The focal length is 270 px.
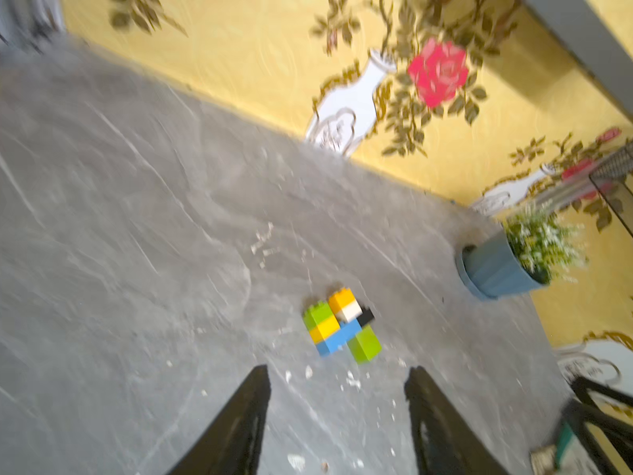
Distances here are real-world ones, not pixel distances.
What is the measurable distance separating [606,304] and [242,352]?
844mm

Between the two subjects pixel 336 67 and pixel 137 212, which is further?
pixel 336 67

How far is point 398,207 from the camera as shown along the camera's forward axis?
627 millimetres

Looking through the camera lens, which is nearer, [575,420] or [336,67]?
[575,420]

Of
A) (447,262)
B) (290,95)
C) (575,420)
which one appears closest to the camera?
(575,420)

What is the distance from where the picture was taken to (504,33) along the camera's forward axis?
433 mm

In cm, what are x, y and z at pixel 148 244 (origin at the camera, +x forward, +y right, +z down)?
(35.6, -21.4, 0.8)

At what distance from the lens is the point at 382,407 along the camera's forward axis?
0.39m

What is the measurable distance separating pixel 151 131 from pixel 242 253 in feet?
0.76

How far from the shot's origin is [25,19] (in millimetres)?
416

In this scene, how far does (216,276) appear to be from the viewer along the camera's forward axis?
374 millimetres

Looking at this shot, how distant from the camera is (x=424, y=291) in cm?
53.4

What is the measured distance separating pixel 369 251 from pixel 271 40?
0.39 metres

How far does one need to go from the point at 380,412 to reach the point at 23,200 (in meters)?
0.51

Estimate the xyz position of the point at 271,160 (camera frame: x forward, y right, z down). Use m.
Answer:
(0.514, -0.083, -0.139)

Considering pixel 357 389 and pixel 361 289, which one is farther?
pixel 361 289

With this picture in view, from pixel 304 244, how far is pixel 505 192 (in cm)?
67.0

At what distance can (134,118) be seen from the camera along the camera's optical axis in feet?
1.41

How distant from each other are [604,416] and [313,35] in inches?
22.99

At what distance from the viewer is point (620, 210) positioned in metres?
0.60

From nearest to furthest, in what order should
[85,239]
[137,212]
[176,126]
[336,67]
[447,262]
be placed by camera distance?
[85,239]
[137,212]
[176,126]
[336,67]
[447,262]

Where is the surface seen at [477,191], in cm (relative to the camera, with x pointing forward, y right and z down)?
(75.3, 47.8, -12.7)

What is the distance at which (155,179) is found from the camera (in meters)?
0.40
